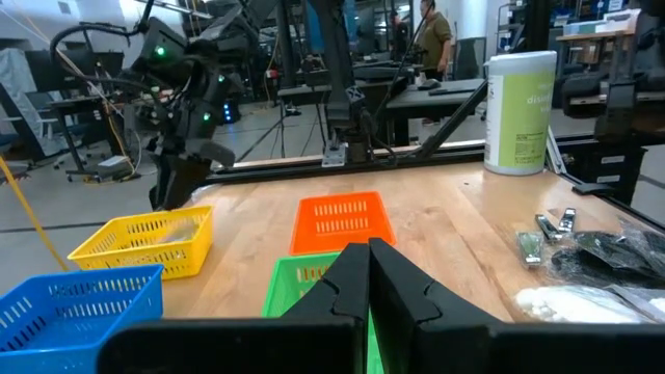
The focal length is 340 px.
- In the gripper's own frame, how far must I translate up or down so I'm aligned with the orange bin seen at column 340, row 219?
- 0.151 meters down.
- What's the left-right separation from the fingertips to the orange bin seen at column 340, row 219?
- 0.004 meters to the left.
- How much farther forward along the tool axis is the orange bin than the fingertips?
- 0.349 meters.
